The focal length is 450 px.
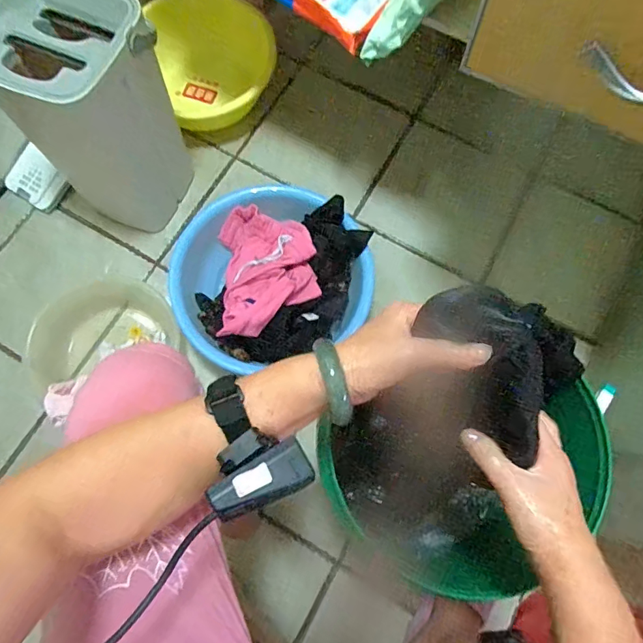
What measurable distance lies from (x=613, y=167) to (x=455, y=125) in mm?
310

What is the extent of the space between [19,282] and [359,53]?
0.77 m

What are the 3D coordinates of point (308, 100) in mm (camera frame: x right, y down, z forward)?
(-29, -495, 1012)

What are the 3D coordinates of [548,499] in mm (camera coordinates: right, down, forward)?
(170, 134, 346)

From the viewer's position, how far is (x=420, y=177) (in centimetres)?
98.7

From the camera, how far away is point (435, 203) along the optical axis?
0.97 meters

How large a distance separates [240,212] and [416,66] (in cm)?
49.8

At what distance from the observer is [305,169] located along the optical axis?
100.7cm

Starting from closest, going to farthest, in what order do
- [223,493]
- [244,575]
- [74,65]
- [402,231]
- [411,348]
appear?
1. [223,493]
2. [411,348]
3. [74,65]
4. [244,575]
5. [402,231]

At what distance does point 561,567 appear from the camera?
1.031 feet

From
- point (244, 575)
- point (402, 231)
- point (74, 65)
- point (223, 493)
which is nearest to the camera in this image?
point (223, 493)

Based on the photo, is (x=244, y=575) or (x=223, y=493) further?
(x=244, y=575)

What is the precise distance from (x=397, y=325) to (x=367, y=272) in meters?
0.48

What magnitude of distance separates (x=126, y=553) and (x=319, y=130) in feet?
3.04

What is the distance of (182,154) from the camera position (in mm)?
921

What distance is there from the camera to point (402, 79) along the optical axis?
3.220 ft

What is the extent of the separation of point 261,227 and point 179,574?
610 millimetres

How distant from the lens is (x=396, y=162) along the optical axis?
1.00 meters

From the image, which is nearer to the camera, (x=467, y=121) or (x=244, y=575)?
(x=244, y=575)

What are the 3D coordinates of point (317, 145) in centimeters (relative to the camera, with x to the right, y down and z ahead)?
(-1.1, -39.8, 102.0)

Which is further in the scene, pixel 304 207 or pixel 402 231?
pixel 402 231

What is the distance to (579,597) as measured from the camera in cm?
30.2

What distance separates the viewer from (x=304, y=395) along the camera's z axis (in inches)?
12.89
